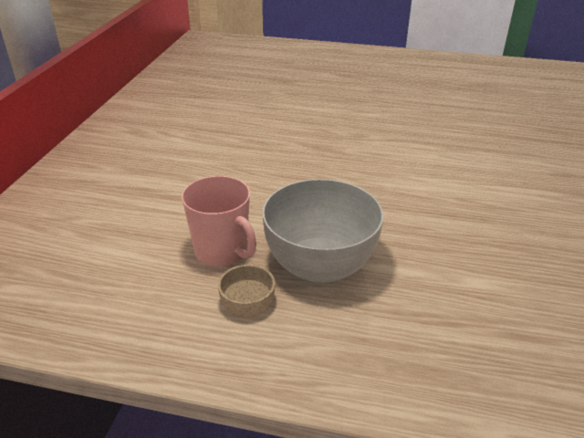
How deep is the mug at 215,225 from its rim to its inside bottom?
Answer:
Approx. 8.7 centimeters
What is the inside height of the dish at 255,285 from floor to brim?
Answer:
Approx. 2.1 centimeters
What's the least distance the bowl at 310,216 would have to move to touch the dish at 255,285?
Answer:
Approx. 1.8 centimeters
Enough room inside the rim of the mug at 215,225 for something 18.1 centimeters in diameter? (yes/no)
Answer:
No
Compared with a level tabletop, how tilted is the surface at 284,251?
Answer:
Approx. 85°
